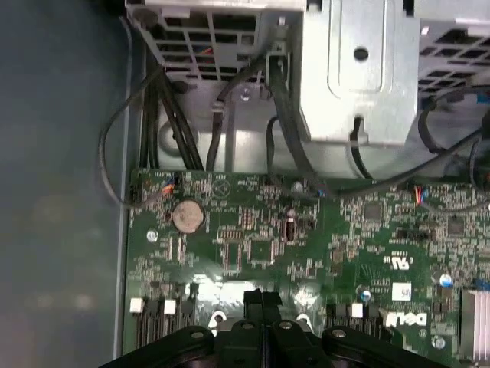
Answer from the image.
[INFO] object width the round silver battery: 2 centimeters.
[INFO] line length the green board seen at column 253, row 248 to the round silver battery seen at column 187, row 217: 5 centimeters.
